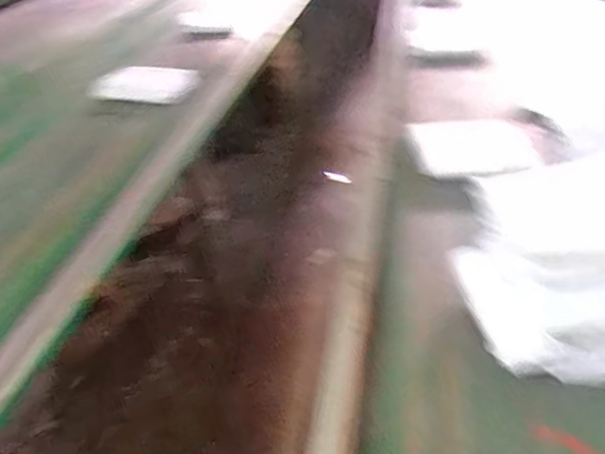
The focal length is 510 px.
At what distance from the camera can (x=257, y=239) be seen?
226.9 cm

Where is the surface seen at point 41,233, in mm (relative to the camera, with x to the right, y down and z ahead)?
(-529, 13, 1008)

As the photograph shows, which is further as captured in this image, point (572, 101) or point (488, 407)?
point (572, 101)

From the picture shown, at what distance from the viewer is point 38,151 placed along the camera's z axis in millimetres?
1292

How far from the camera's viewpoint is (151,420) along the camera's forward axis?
1610 millimetres

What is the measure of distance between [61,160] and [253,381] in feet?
3.085

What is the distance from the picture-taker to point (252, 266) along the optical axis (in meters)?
2.189

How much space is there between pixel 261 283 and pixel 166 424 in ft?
2.240

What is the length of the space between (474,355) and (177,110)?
3.547 ft

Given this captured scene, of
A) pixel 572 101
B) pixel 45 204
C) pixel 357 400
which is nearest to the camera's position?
pixel 357 400

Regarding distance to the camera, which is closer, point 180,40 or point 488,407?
point 488,407

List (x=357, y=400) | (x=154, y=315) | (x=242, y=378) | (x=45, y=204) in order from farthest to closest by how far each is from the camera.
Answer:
(x=154, y=315), (x=242, y=378), (x=45, y=204), (x=357, y=400)

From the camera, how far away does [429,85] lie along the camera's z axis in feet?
5.719

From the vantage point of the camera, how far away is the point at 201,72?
5.545 ft

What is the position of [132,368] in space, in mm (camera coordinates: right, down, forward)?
(-598, 496, 1765)

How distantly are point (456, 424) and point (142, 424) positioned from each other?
121.7cm

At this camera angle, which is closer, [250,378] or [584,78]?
[250,378]

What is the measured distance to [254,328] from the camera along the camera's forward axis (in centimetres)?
189.9

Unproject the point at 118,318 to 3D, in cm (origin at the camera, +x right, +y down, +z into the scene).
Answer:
(-70.0, 34.9, 190.8)

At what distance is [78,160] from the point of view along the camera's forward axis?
1.330 meters

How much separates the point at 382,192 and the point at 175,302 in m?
1.101

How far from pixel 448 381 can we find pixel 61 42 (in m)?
1.725

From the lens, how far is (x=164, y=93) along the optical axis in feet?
4.767
